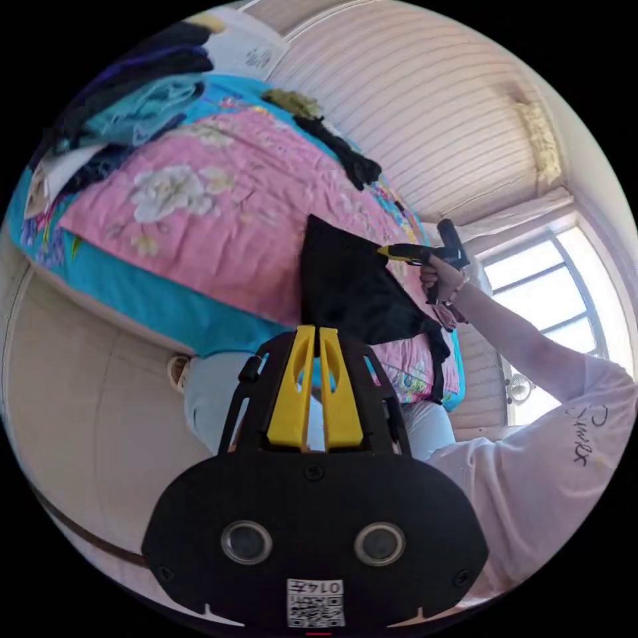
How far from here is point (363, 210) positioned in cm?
62.3

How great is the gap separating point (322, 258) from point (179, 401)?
2.172ft

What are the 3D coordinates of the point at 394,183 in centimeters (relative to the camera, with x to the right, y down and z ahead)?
(78.6, -154.5, 160.4)

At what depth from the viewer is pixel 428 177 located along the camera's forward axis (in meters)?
1.427

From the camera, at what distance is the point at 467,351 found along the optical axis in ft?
5.035

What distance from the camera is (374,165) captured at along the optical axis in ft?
2.625

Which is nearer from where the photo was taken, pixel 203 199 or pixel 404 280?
pixel 203 199

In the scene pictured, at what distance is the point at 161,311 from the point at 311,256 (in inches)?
9.92

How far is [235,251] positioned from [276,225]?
3.93 inches

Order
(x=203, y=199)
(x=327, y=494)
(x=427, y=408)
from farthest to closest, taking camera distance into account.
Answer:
(x=427, y=408) > (x=203, y=199) > (x=327, y=494)

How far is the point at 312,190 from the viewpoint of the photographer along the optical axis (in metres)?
0.403

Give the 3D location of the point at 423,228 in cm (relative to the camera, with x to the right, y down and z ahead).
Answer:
(114.4, -110.7, 178.0)

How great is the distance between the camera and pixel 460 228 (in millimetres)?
1702

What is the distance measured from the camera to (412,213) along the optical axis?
1623mm

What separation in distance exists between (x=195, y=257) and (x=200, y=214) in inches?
2.57

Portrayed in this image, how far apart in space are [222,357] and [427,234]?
2.418 m

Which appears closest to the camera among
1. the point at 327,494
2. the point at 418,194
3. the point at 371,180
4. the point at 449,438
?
the point at 327,494

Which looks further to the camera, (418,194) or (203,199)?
(418,194)

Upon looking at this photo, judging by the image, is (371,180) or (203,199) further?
(371,180)

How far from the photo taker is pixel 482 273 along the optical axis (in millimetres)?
736

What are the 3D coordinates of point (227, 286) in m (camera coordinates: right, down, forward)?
(-0.123, -0.051, 0.224)

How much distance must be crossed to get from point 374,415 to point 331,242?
0.357 metres

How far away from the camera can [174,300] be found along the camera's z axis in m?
0.194
